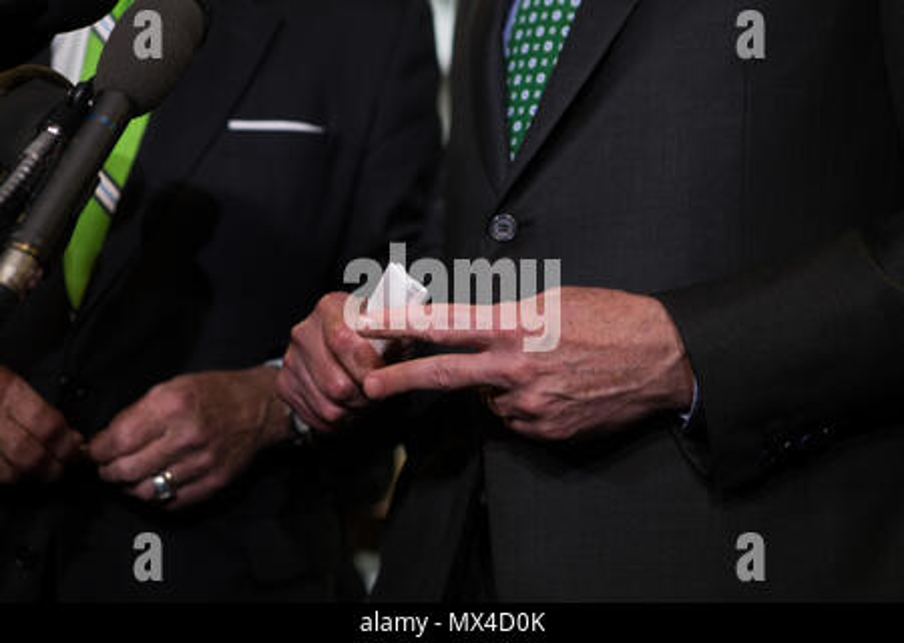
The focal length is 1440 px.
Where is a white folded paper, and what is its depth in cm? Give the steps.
Position in the image: (394, 296)
Endpoints: (370, 342), (406, 272)
Apparent size = √((406 − 370)² + (342 − 272)²) = 79 px
Physical size ≈ 5.3 cm
Depth = focal length × physical size / apparent size = 1440 × 5.3 / 79 = 96.6 cm
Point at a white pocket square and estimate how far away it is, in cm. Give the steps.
Position in the image: (276, 127)
Endpoints: (228, 125), (324, 129)
Apparent size = √((324 − 228)² + (129 − 125)²) = 96 px
Physical size ≈ 8.5 cm
Depth = focal length × physical size / apparent size = 1440 × 8.5 / 96 = 127.5 cm
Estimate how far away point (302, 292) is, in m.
1.291
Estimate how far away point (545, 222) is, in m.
1.005
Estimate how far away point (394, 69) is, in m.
1.337
